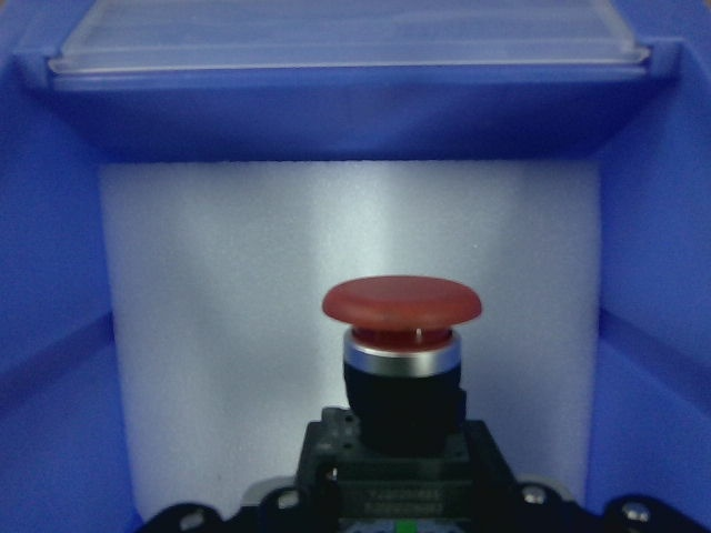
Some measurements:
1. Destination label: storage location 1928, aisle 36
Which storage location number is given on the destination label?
The storage location number given on the label is 1928.
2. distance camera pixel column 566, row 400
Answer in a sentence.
I'd say 19.4 cm.
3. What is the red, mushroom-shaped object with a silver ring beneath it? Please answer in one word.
Button
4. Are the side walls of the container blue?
Yes, they are blue.
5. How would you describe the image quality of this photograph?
The image is somewhat soft and grainy, with a brighter patch of light near the centre of the pale surface.
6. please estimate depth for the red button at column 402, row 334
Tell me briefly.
Depth: 13.6 cm.
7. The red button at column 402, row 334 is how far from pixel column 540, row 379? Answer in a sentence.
The distance is about 8.4 cm.
